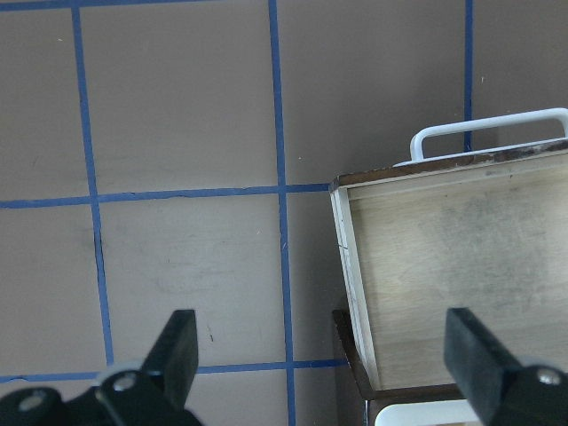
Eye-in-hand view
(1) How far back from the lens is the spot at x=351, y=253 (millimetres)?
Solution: ~386mm
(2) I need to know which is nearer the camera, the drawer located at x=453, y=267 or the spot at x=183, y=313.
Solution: the spot at x=183, y=313
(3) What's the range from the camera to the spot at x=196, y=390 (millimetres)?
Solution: ~560mm
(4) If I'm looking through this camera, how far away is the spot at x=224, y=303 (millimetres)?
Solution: ~548mm
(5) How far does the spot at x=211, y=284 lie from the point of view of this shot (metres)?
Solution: ~0.544m
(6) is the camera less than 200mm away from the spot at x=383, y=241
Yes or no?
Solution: no
